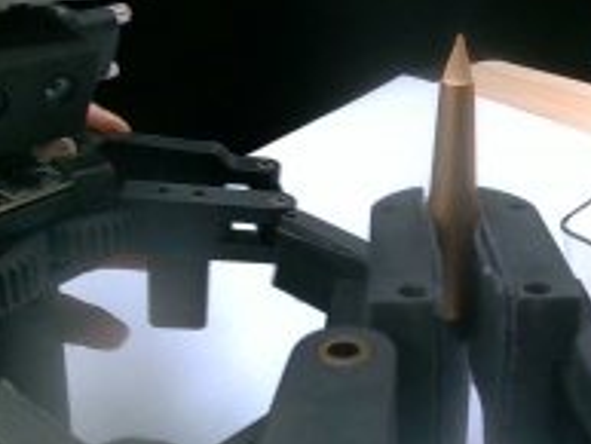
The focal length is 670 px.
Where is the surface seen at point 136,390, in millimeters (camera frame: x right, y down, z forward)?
(-84, 91, 377)

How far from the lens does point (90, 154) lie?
0.665 feet

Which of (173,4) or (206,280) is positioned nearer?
(206,280)

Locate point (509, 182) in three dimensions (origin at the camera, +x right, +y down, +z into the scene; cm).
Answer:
(14.6, -2.7, 43.6)

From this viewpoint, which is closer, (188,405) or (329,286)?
(329,286)

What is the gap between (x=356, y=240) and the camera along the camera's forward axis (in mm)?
190

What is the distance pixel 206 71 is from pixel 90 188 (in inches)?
36.08

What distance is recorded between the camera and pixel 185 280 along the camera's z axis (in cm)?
21.6

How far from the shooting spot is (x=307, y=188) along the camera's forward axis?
50.7cm

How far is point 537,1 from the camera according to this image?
128.3cm

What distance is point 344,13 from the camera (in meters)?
1.178

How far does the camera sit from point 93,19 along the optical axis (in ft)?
0.623

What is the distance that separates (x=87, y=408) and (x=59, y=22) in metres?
0.250

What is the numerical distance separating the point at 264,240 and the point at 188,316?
41mm

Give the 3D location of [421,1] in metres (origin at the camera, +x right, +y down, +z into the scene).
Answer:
(0.245, -0.427, 1.255)

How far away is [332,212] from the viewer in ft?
1.540

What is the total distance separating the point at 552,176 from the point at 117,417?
0.982 feet

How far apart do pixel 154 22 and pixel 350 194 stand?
0.652 metres

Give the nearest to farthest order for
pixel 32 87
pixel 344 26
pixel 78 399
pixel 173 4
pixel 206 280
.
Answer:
pixel 32 87 < pixel 206 280 < pixel 78 399 < pixel 173 4 < pixel 344 26

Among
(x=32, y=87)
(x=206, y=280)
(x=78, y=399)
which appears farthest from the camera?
(x=78, y=399)

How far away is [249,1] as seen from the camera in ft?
3.550

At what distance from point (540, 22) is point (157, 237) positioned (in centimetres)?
130.0

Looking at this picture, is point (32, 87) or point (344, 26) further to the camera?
point (344, 26)
